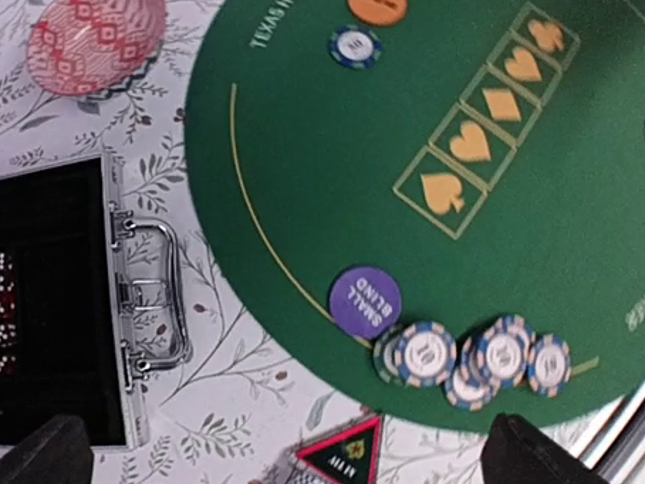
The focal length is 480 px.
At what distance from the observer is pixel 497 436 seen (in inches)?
3.76

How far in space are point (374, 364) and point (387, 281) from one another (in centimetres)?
5.5

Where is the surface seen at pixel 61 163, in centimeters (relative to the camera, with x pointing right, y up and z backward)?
(-18.6, 5.4, -30.8)

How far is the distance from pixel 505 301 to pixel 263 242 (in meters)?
0.171

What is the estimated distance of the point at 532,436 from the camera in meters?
0.084

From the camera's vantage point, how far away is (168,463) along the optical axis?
29.8 centimetres

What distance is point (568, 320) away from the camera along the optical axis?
1.030 feet

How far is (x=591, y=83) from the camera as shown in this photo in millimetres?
353

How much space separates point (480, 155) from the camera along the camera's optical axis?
1.112 ft

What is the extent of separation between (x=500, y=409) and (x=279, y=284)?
0.174 metres

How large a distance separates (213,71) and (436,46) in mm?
179

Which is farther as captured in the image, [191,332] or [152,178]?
[152,178]

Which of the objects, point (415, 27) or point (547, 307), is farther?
point (415, 27)

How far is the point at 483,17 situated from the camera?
36.5 centimetres

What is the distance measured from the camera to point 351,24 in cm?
36.2

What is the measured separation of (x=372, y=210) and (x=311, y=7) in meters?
0.179

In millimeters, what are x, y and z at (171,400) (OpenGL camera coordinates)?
(-101, -110, -307)

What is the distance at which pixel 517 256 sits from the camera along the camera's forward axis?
12.74 inches

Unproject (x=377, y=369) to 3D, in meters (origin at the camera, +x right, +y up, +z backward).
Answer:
(0.036, -0.083, -0.306)
